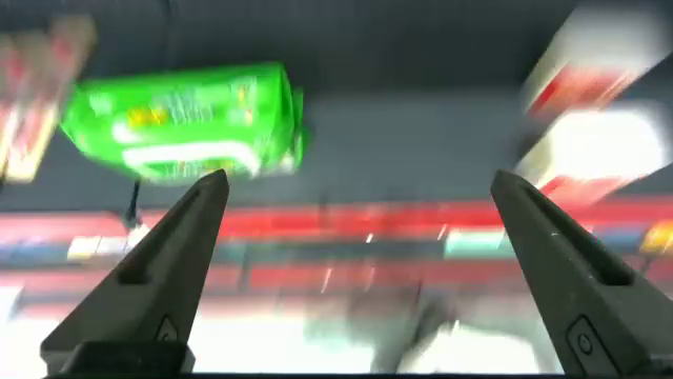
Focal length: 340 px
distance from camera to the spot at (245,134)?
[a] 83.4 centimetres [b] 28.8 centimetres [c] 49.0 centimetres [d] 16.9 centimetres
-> b
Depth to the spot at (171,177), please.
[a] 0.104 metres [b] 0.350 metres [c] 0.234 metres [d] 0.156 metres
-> b
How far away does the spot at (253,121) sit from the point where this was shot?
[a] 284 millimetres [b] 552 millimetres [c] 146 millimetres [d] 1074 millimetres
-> a
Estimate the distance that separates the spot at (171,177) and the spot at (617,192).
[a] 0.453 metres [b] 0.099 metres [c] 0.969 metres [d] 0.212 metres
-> a
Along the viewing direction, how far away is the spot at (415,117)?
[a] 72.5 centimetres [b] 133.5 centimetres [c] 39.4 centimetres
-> c
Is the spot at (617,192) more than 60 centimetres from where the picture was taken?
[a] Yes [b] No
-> b
